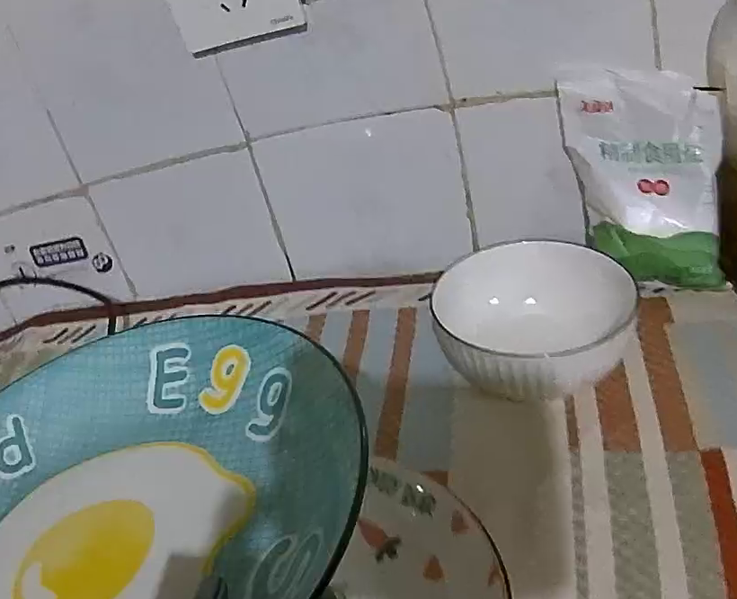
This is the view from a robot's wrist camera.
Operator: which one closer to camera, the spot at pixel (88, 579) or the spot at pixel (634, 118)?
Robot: The spot at pixel (88, 579).
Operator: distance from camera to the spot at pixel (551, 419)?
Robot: 36.8 centimetres.
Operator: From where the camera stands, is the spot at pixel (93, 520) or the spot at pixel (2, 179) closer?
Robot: The spot at pixel (93, 520).
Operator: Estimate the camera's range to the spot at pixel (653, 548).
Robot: 28.3 centimetres.
